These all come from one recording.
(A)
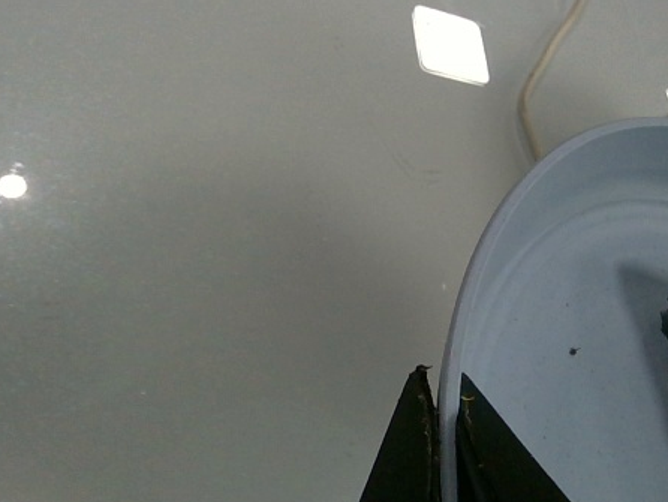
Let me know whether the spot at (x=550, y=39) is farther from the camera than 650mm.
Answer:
No.
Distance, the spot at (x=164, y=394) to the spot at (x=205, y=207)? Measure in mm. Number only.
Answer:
98
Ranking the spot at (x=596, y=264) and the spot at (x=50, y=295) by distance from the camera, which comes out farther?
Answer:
spot at (x=50, y=295)
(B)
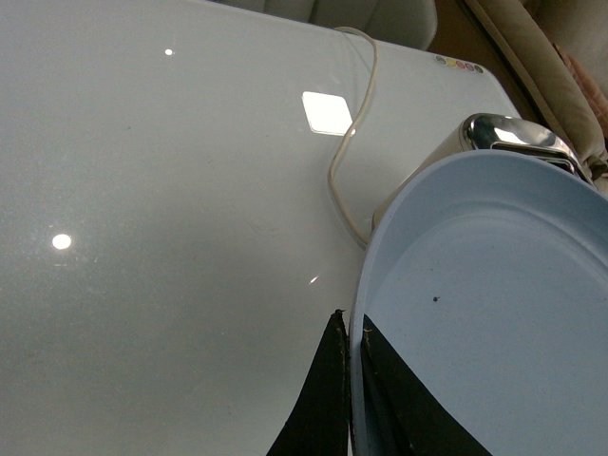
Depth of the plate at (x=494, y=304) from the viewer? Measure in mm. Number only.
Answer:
146
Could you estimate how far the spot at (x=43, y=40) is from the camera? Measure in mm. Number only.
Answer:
429
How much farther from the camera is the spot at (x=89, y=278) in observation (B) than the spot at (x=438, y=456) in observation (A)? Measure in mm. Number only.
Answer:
240
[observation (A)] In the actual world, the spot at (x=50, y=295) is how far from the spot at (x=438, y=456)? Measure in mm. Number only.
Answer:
235
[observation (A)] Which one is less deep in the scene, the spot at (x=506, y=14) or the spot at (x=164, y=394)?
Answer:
spot at (x=164, y=394)
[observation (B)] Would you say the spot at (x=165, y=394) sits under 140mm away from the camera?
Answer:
No.
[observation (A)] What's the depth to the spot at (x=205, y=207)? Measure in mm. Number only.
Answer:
316
